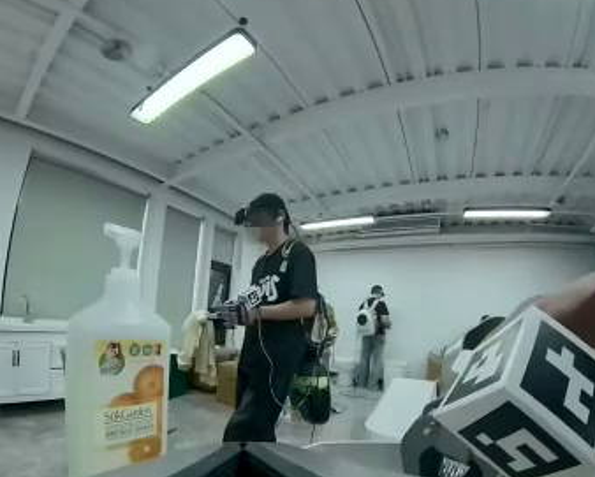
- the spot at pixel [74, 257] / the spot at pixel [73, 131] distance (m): 1.34
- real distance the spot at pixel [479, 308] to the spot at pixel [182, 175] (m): 4.70
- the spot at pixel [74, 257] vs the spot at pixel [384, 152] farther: spot at pixel [384, 152]
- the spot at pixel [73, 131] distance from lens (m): 2.14
